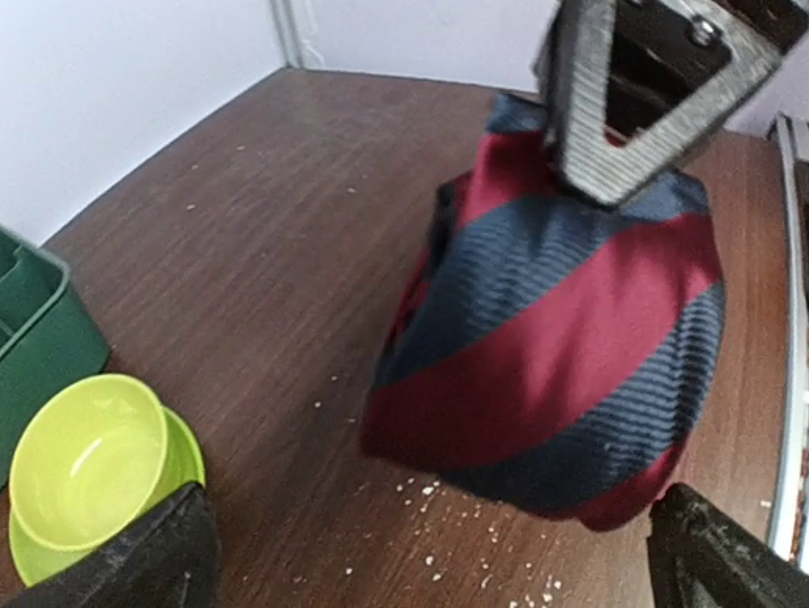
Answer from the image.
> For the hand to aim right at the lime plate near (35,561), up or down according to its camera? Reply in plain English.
Head down to aim at the lime plate near (35,561).
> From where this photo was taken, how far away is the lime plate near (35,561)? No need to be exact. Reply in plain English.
The depth is 0.22 m.
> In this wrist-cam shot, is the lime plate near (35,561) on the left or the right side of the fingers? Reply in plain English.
It's left for the lime plate near (35,561).
